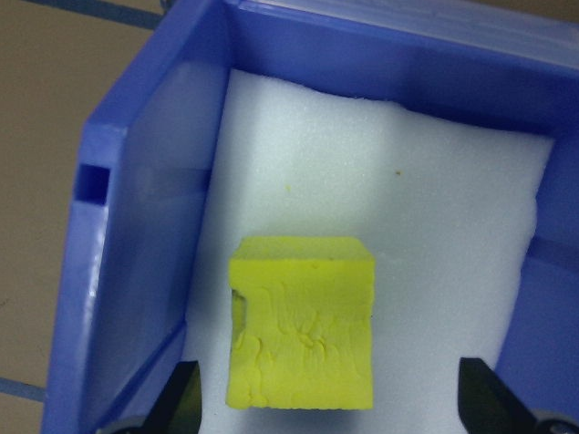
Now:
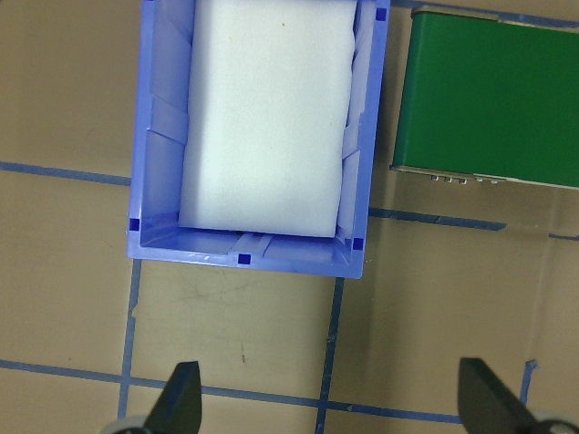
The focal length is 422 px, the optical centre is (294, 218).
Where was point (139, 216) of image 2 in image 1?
out of view
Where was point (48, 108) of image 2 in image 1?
out of view
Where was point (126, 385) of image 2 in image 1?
out of view
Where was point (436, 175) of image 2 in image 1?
out of view
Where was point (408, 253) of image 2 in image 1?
out of view
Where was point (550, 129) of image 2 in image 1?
out of view
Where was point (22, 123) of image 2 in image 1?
out of view
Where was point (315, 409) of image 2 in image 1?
out of view
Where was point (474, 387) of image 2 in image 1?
on the gripper
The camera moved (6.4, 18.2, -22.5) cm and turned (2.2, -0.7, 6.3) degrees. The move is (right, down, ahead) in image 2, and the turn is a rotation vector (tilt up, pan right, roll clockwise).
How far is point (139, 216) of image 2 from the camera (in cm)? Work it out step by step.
In image 1: out of view, so can't triangulate
Depth by eye ~ 35.6 cm
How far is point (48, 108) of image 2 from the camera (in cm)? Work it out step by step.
In image 1: out of view, so can't triangulate
Depth by eye ~ 48.7 cm
